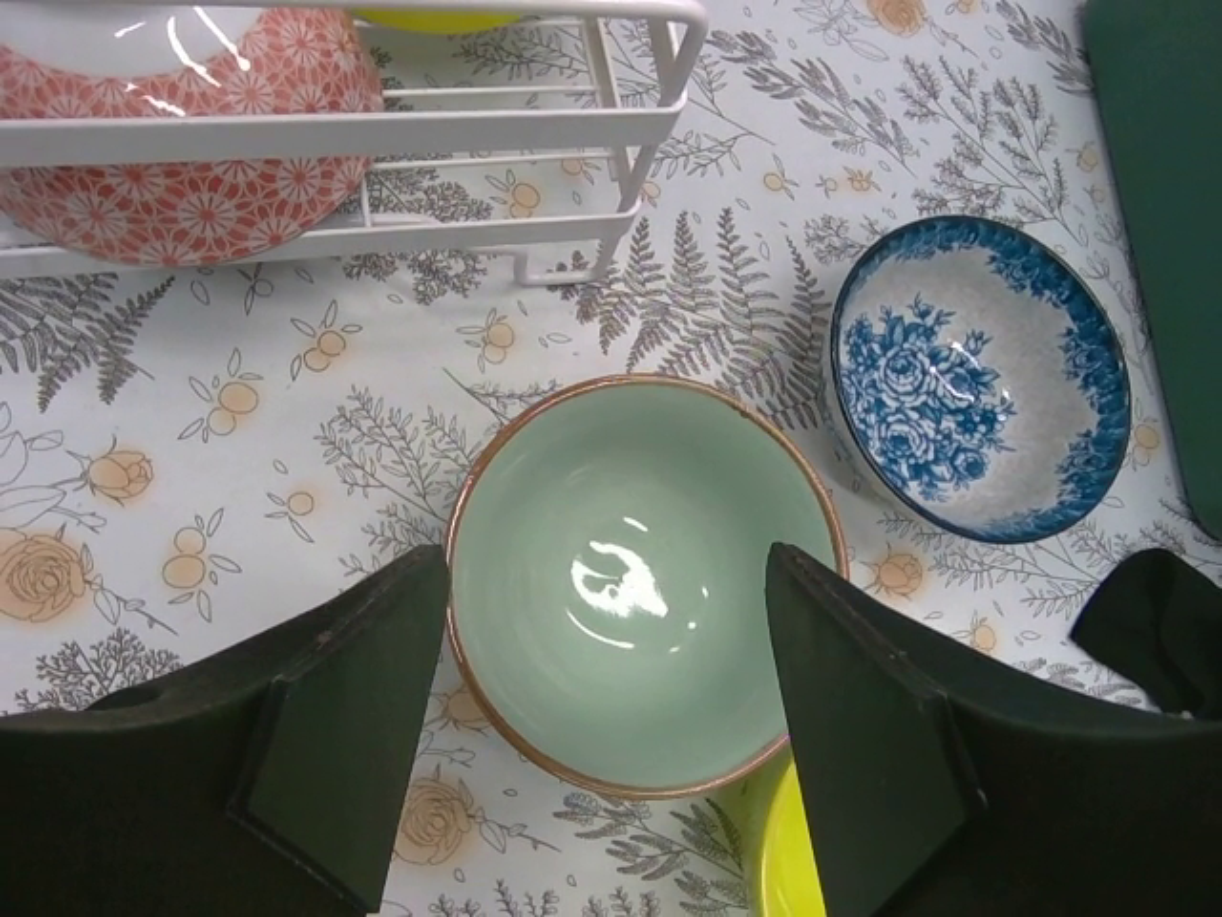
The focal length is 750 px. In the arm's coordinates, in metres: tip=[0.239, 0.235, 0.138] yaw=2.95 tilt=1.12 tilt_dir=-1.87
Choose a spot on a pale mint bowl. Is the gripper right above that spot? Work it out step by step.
Pale mint bowl: pixel (621, 514)
Going straight down, the gripper lands at: (546, 596)
Offset right in the picture: about 0.024 m
Offset up in the picture: about 0.027 m
Picture right, in the arm's axes = (cos(yaw), sin(yaw)) = (cos(2.95), sin(2.95)) = (-0.982, 0.190)
Picture up, in the arm's axes = (-sin(yaw), cos(yaw)) = (-0.190, -0.982)
Move = offset right * picture right + offset up * picture up = 0.024 * (-0.982, 0.190) + 0.027 * (-0.190, -0.982) = (-0.029, -0.022) m
New position = tip + move = (0.239, 0.235) + (-0.029, -0.022) = (0.210, 0.213) m
Length of the move = sqrt((-0.029)^2 + (-0.022)^2) = 0.036 m
Lined up (within 0.02 m)? 0.036 >= 0.02, so no
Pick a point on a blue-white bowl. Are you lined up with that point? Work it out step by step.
Blue-white bowl: pixel (982, 377)
Going straight down, the gripper lands at: (546, 596)
Offset right in the picture: about 0.177 m
Offset up in the picture: about 0.090 m
Picture right, in the arm's axes = (cos(yaw), sin(yaw)) = (cos(2.95), sin(2.95)) = (-0.982, 0.190)
Picture up, in the arm's axes = (-sin(yaw), cos(yaw)) = (-0.190, -0.982)
Move = offset right * picture right + offset up * picture up = 0.177 * (-0.982, 0.190) + 0.090 * (-0.190, -0.982) = (-0.191, -0.055) m
New position = tip + move = (0.239, 0.235) + (-0.191, -0.055) = (0.048, 0.180) m
Length of the move = sqrt((-0.191)^2 + (-0.055)^2) = 0.199 m
Lined up (within 0.02 m)? 0.199 >= 0.02, so no
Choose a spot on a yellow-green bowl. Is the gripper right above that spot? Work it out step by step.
Yellow-green bowl: pixel (455, 27)
Going straight down, the gripper lands at: (546, 596)
Offset right in the picture: about -0.037 m
Offset up in the picture: about 0.167 m
Picture right, in the arm's axes = (cos(yaw), sin(yaw)) = (cos(2.95), sin(2.95)) = (-0.982, 0.190)
Picture up, in the arm's axes = (-sin(yaw), cos(yaw)) = (-0.190, -0.982)
Move = offset right * picture right + offset up * picture up = -0.037 * (-0.982, 0.190) + 0.167 * (-0.190, -0.982) = (0.005, -0.171) m
New position = tip + move = (0.239, 0.235) + (0.005, -0.171) = (0.244, 0.064) m
Length of the move = sqrt(0.005^2 + (-0.171)^2) = 0.171 m
Lined up (within 0.02 m)? 0.171 >= 0.02, so no
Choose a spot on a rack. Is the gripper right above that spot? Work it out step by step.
Rack: pixel (587, 123)
Going straight down, the gripper lands at: (546, 596)
Offset right in the picture: about -0.002 m
Offset up in the picture: about 0.114 m
Picture right, in the arm's axes = (cos(yaw), sin(yaw)) = (cos(2.95), sin(2.95)) = (-0.982, 0.190)
Picture up, in the arm's axes = (-sin(yaw), cos(yaw)) = (-0.190, -0.982)
Move = offset right * picture right + offset up * picture up = -0.002 * (-0.982, 0.190) + 0.114 * (-0.190, -0.982) = (-0.020, -0.112) m
New position = tip + move = (0.239, 0.235) + (-0.020, -0.112) = (0.219, 0.123) m
Length of the move = sqrt((-0.020)^2 + (-0.112)^2) = 0.114 m
Lined up (within 0.02 m)? 0.114 >= 0.02, so no
